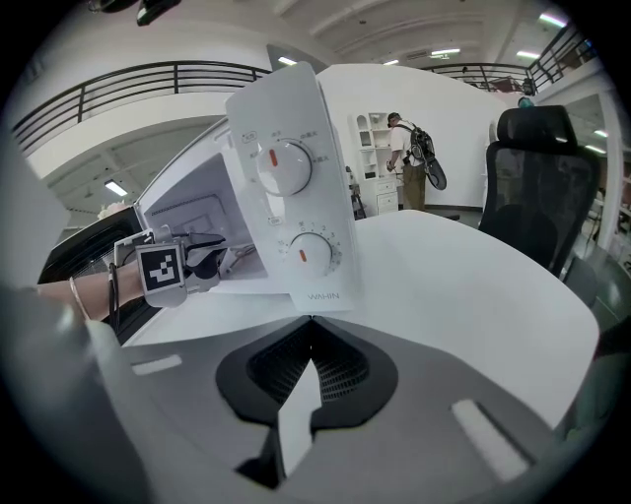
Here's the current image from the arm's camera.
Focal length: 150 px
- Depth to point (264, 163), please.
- Roughly 8.7 centimetres.
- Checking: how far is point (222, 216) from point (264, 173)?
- Approximately 44.7 centimetres.
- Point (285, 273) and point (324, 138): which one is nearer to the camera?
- Going with point (324, 138).
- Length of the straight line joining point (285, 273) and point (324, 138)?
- Best guess: 12.0 centimetres.
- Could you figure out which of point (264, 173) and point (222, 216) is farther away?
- It's point (222, 216).
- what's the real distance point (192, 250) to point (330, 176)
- My estimate is 26.2 centimetres.
